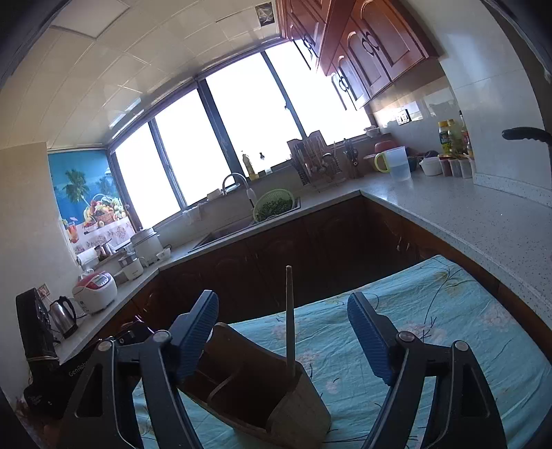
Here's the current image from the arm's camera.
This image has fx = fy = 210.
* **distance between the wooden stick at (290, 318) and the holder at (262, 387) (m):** 0.111
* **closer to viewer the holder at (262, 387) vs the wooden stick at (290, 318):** wooden stick
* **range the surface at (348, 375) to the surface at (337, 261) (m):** 0.996
